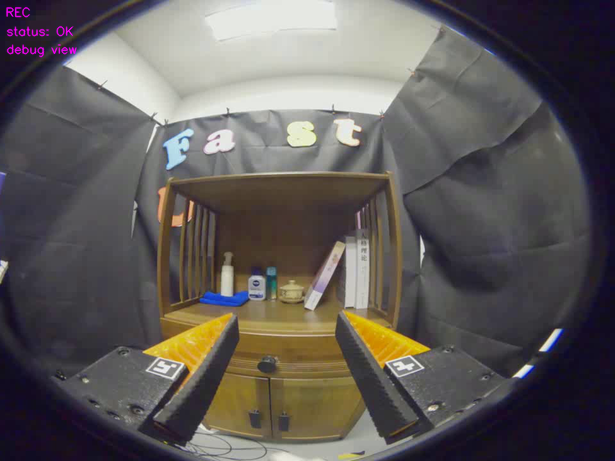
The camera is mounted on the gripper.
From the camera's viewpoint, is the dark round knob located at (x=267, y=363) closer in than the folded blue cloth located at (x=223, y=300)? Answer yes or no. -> yes
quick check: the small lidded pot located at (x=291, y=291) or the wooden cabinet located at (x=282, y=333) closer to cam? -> the wooden cabinet
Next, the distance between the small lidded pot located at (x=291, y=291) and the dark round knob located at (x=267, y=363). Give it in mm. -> 326 millimetres
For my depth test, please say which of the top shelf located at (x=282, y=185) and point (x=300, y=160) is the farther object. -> point (x=300, y=160)
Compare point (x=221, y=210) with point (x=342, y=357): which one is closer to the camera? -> point (x=342, y=357)
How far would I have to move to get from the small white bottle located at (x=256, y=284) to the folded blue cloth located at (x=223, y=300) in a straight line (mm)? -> 137 millimetres
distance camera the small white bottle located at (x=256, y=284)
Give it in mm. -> 664 millimetres
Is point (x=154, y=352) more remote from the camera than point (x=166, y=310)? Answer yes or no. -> no
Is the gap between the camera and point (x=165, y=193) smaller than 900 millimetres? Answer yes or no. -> yes
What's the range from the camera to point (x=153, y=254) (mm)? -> 968 millimetres
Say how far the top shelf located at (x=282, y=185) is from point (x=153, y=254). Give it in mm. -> 1019 millimetres
